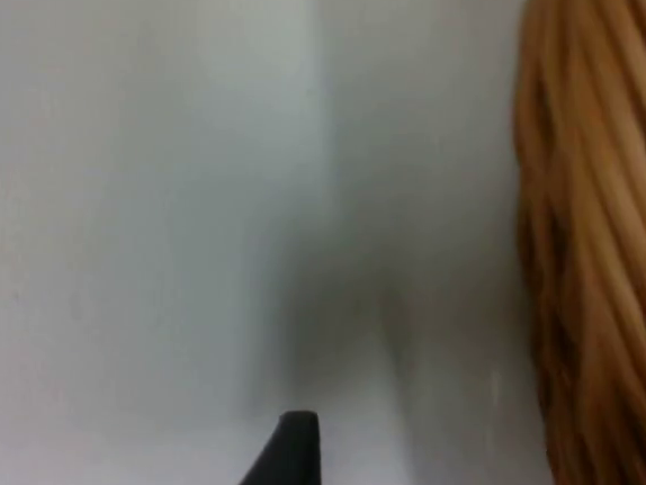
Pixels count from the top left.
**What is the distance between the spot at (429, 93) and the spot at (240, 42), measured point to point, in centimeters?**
3.9 cm or so.

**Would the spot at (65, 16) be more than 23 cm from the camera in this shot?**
no

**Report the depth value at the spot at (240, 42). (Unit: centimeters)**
Looks like 13.0 cm.

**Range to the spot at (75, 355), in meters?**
I'd say 0.128 m.

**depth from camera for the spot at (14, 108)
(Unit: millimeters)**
Looks like 121 mm.

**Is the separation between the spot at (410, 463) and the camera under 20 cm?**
yes

